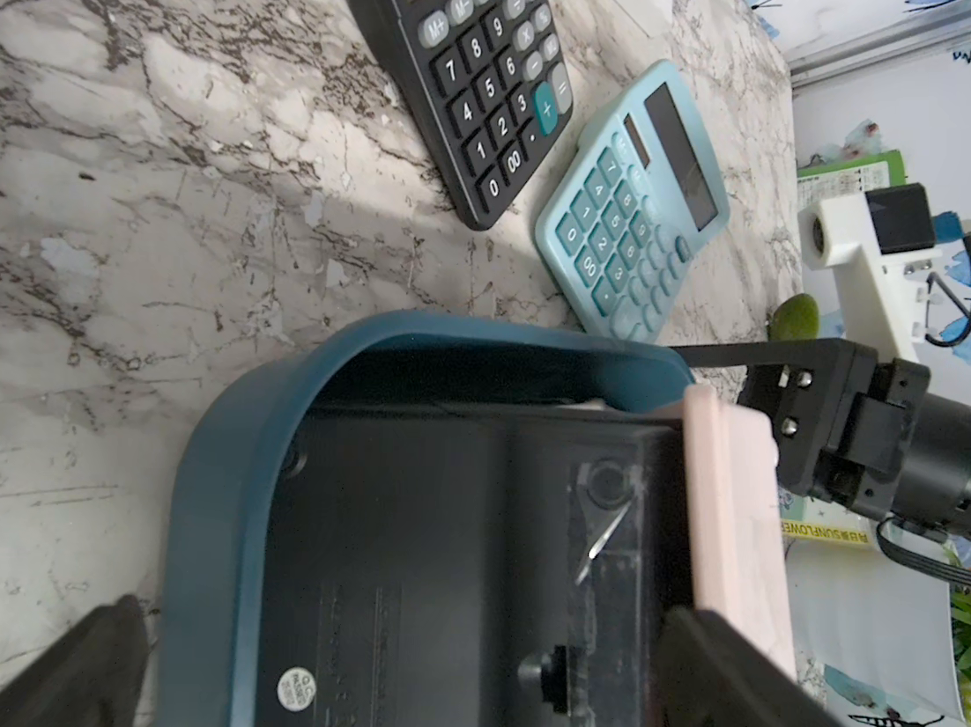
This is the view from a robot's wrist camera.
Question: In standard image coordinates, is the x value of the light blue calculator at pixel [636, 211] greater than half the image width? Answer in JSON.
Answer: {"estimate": "yes"}

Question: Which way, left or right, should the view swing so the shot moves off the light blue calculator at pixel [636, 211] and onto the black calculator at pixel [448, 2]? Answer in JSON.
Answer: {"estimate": "left"}

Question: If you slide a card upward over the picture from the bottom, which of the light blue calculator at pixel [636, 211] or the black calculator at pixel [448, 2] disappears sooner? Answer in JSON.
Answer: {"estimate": "the light blue calculator"}

